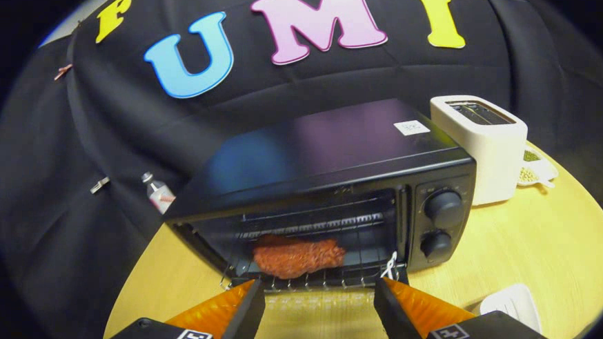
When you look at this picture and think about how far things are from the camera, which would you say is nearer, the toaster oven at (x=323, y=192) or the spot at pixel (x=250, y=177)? It's the toaster oven at (x=323, y=192).
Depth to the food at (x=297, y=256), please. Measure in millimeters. 239 mm, roughly.
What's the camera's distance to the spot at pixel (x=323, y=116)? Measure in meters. Estimated at 0.337 m.
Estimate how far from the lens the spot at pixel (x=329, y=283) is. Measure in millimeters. Roughly 246 mm from the viewpoint.
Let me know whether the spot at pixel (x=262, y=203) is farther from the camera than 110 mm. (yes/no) yes
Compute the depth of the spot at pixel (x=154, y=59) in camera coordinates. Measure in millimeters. Around 596 mm.
